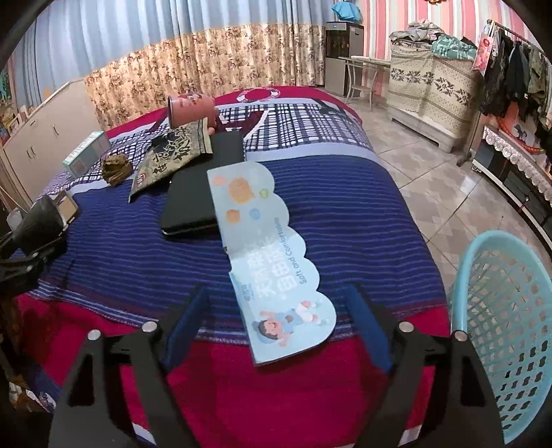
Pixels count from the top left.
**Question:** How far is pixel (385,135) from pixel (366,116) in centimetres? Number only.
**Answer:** 43.5

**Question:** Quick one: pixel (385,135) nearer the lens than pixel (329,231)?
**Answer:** No.

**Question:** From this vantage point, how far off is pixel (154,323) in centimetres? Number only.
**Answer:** 6.9

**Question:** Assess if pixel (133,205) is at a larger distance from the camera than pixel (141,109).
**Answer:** No.

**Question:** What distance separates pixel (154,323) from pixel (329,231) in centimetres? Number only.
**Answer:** 13.1

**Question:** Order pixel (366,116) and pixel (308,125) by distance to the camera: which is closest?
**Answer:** pixel (308,125)

